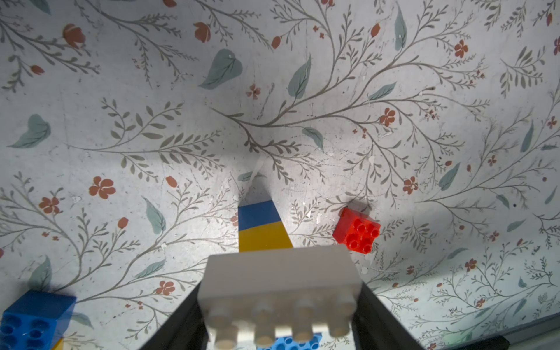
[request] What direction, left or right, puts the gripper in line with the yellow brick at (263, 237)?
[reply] left
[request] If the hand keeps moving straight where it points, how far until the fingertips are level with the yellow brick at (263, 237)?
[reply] 1.4 in
